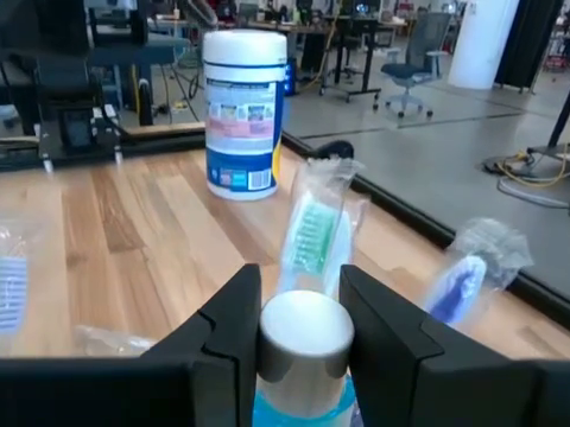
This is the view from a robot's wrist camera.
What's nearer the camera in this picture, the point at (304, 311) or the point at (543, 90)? The point at (304, 311)
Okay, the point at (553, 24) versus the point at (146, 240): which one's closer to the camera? The point at (146, 240)
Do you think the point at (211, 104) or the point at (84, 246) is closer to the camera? The point at (84, 246)
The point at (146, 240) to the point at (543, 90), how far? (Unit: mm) 7119 millimeters
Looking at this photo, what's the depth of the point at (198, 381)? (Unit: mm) 40 millimeters
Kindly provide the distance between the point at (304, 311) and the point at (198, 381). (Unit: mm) 53 millimeters
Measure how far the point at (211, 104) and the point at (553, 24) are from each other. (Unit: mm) 6868 millimeters
